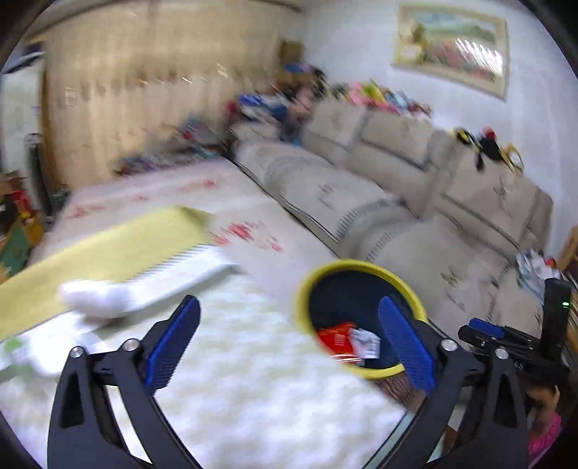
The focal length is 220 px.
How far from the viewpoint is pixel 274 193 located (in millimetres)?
1550

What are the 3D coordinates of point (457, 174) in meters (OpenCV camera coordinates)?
(1.019, -0.384, 1.003)

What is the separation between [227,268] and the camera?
0.30m

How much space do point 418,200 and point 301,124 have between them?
1439 mm

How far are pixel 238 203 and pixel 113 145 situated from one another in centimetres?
188.0

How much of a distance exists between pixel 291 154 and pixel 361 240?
95.6cm

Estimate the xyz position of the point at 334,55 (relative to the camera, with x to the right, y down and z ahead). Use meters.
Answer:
(0.511, -1.979, 1.759)

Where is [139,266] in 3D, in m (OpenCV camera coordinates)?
(-0.210, 0.040, 0.264)

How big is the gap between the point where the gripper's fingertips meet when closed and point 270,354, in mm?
117

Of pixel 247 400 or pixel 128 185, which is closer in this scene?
pixel 247 400

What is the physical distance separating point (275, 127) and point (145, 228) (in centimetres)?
199.7

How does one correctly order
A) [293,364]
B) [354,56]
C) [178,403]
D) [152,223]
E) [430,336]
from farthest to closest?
[354,56] → [152,223] → [293,364] → [178,403] → [430,336]

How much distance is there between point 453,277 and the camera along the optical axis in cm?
69.9

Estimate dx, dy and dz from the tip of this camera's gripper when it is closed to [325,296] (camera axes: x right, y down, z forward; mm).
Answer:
(73, 76, 280)

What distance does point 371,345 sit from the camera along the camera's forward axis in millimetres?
382

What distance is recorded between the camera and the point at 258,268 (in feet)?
3.39

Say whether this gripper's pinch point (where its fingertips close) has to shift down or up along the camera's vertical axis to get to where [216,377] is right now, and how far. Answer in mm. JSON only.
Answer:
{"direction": "down", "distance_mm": 101}

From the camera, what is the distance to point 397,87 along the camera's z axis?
1.38 metres

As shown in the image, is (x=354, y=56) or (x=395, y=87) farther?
(x=354, y=56)

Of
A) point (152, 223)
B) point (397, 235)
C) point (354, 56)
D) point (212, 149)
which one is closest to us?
point (152, 223)

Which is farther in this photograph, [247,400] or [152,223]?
[152,223]

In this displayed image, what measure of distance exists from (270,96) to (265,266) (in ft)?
7.33

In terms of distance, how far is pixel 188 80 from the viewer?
1.89 m

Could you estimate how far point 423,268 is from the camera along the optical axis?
2.507ft

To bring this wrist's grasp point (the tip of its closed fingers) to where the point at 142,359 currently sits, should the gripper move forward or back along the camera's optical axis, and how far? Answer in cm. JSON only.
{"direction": "back", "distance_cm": 7.3}

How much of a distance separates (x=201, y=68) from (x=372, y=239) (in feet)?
8.38

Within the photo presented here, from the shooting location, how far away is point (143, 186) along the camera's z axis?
1621 mm
